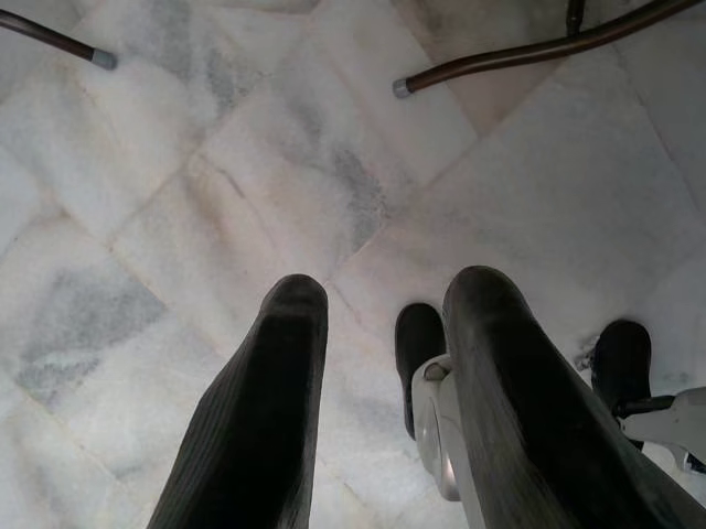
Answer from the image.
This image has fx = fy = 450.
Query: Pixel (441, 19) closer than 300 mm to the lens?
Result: nope
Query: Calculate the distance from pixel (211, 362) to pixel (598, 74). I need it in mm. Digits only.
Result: 688
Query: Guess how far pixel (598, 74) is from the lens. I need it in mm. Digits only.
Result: 624
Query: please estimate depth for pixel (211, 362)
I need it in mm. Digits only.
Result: 658
